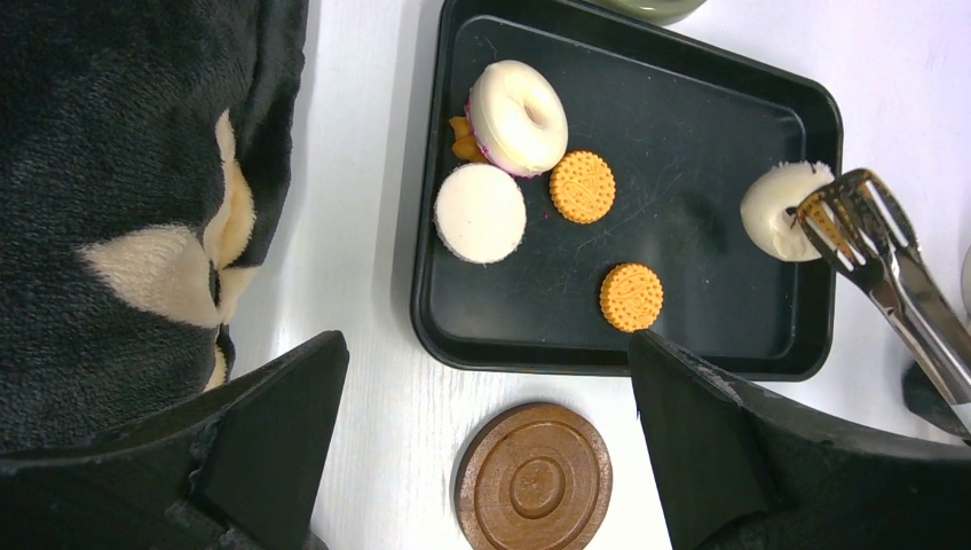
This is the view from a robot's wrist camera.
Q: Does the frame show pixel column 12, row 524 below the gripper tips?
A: Yes.
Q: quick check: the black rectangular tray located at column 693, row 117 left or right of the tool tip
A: Right, that's it.
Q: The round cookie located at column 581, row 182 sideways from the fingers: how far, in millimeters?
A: Best guess: 62 mm to the right.
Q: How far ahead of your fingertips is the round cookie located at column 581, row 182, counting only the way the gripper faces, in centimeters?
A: Around 17.7 cm forward.
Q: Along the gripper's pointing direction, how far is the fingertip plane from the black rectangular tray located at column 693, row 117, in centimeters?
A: Still 25.4 cm.
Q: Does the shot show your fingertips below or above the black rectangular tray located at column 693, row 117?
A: The fingertips appear below the black rectangular tray located at column 693, row 117 in the shot.
